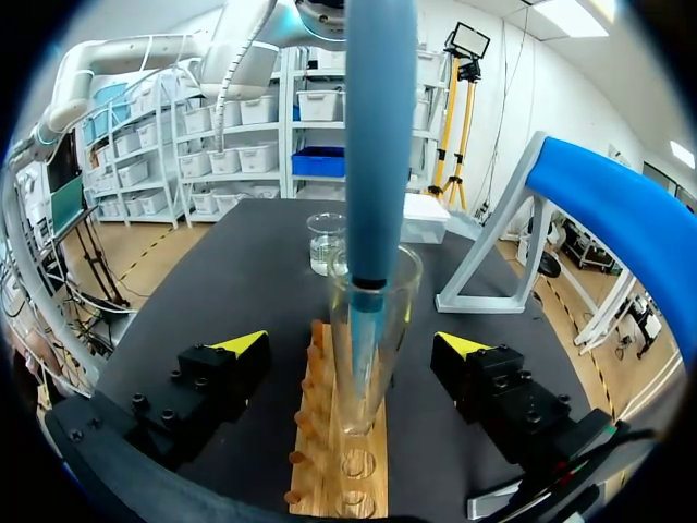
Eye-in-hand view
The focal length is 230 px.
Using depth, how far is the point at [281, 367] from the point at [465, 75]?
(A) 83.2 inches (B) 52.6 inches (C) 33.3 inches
(A) 83.2 inches

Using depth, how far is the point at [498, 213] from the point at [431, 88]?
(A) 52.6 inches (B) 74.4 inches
(B) 74.4 inches

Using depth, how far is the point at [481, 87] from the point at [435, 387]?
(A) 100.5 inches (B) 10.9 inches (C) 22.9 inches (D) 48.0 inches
(A) 100.5 inches

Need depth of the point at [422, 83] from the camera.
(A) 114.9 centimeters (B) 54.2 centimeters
(A) 114.9 centimeters

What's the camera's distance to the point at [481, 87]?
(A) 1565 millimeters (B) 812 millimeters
(A) 1565 millimeters

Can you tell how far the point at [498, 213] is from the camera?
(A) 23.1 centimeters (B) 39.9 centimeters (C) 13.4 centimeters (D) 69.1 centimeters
(A) 23.1 centimeters

